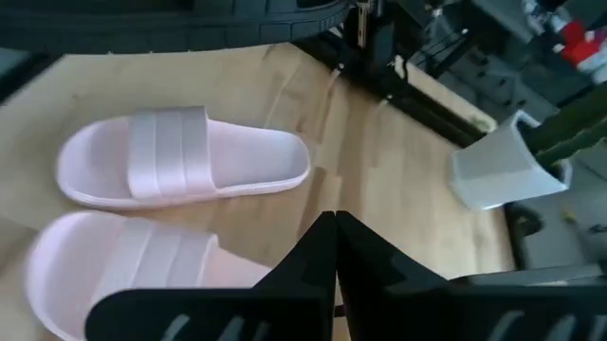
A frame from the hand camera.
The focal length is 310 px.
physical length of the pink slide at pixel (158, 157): 10 in.
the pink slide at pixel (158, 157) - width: 4 in.
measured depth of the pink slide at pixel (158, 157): 11 in.
